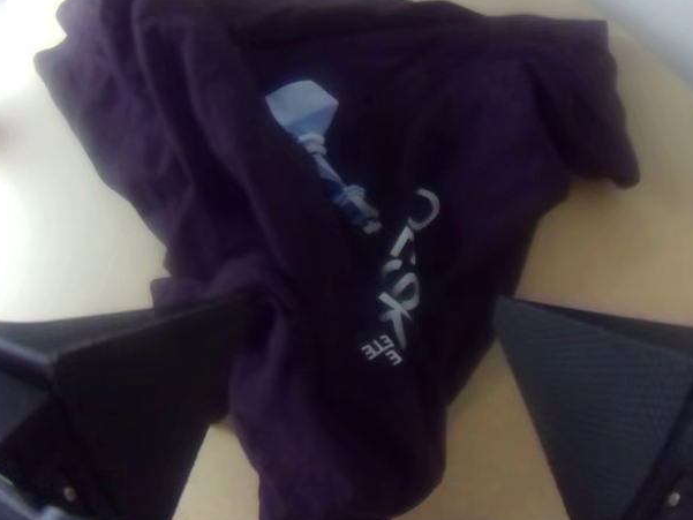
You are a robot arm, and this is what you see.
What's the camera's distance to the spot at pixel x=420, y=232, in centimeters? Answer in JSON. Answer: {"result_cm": 21.6}
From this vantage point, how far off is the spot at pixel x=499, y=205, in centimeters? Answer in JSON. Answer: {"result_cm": 20.8}
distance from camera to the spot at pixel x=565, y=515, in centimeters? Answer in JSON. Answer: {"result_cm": 19.0}
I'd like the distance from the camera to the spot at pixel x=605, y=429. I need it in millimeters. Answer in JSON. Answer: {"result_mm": 57}
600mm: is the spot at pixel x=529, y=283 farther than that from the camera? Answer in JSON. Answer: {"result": false}
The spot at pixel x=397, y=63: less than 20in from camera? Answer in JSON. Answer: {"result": true}
